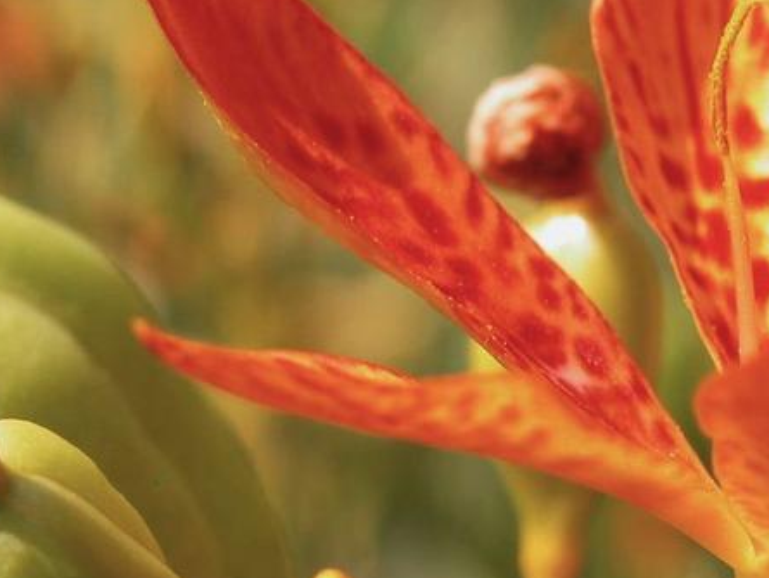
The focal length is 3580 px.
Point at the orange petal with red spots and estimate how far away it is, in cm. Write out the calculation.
Position in the image: (476, 428)
Opposite edges: (139, 329), (735, 516)
Size in pixels = √((735 - 139)² + (516 - 329)²) = 625 px
True size ≈ 2.5 cm
Distance = focal length × true size / size in pixels = 3580 × 2.5 / 625 = 14.3 cm
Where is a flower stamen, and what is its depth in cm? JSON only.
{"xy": [724, 141], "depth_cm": 17.0}
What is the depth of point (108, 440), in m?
0.16
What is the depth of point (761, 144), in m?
0.19
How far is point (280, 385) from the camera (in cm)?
14.0
